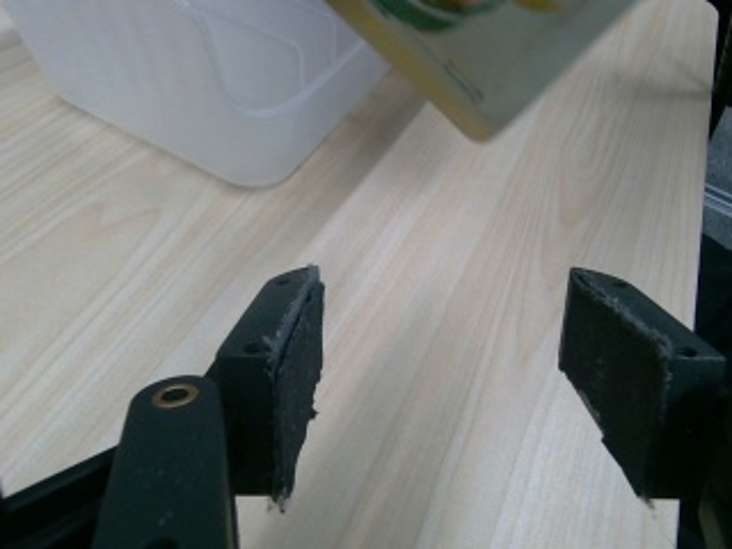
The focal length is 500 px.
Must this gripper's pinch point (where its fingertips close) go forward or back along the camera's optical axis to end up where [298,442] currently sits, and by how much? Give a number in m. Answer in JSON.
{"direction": "back", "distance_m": 0.029}

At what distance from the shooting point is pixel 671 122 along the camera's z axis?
0.308m

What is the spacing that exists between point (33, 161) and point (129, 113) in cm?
4.8

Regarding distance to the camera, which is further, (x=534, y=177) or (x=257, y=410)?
(x=534, y=177)

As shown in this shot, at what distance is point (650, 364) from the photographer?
0.236 feet

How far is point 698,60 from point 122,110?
15.58 inches

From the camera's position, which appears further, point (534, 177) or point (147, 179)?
point (534, 177)

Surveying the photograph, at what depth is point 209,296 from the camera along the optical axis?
199 millimetres

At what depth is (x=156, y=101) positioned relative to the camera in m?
0.206

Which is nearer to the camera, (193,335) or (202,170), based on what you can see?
(193,335)

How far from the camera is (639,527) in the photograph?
6.47 inches

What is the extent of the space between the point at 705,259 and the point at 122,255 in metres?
0.372

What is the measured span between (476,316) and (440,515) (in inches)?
3.14

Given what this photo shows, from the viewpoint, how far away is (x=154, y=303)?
0.640 feet

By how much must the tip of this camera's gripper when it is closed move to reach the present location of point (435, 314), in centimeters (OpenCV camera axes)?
(1.2, 0.9, 9.3)

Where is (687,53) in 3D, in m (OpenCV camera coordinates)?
(0.248, -0.170, 0.364)

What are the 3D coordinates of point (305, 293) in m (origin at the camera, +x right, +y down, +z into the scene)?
(-0.011, 0.004, 0.091)

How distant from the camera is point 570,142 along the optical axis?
0.925 feet

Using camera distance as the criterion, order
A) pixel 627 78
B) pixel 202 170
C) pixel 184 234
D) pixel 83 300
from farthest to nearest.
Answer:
pixel 627 78 > pixel 202 170 > pixel 184 234 > pixel 83 300

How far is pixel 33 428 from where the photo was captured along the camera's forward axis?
0.542 feet

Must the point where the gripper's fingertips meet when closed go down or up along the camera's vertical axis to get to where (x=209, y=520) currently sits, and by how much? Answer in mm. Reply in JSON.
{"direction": "down", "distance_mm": 16}

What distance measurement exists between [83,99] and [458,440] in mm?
223

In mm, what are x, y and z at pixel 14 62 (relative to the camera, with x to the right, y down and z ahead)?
(-178, -108, 264)

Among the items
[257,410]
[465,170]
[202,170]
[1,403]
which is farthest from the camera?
[465,170]

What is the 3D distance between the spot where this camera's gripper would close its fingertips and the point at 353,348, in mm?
86

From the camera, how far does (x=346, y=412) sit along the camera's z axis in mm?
178

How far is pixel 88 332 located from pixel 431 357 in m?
0.126
